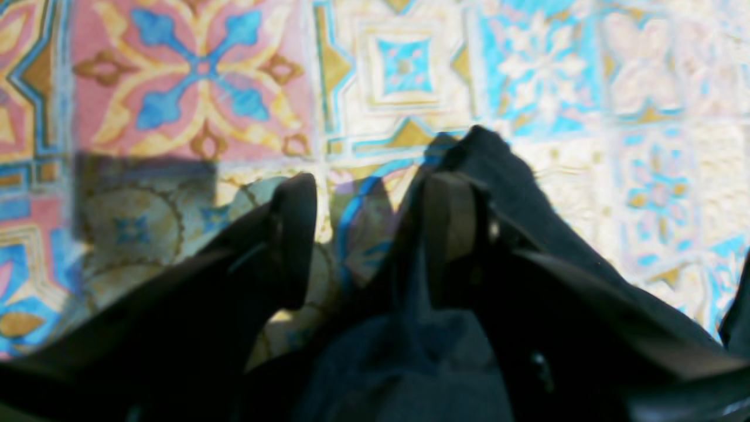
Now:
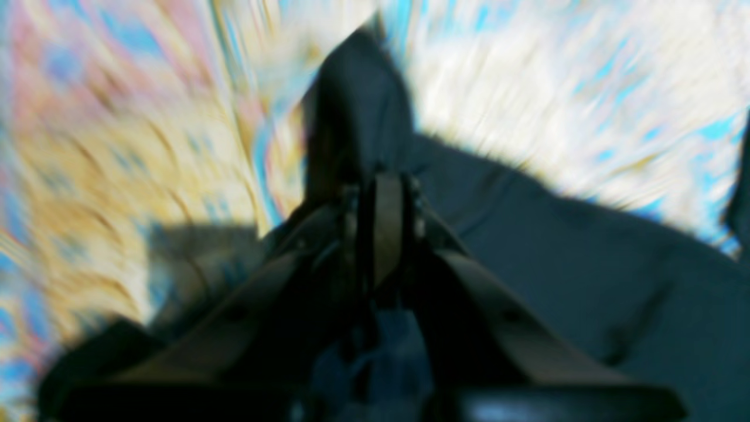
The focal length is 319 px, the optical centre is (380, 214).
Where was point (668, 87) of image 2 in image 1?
[707, 202]
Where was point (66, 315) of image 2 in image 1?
hidden
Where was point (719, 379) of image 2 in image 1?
out of view
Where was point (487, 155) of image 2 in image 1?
hidden
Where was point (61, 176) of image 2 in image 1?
[144, 225]
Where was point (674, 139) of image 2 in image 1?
[702, 251]
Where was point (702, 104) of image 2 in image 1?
[731, 221]
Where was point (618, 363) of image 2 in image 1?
out of view
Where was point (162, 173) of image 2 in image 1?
hidden
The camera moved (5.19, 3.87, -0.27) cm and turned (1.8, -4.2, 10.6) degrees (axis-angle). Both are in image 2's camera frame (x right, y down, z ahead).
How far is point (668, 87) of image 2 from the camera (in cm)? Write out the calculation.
Match in image 1: (707, 202)
Lens distortion: small
Without the rotation = (707, 202) rotated by (-1.8, 4.2, -10.6) degrees = (750, 144)
Disparity in x = 750 − 668 = 82 px
Pixels from centre = 750 − 380 = 370 px
Depth = (focal length × move right − pixels from centre × move ahead) / disparity = (319 × 5.19 − 370 × (-0.27)) / 82 = (1655.61 − (-99.9)) / 82 = 1755.51 / 82 = 21.4 cm
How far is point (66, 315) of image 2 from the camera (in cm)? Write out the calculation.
Match in image 1: hidden, so can't triangulate
Estimated depth ≈ 12.3 cm
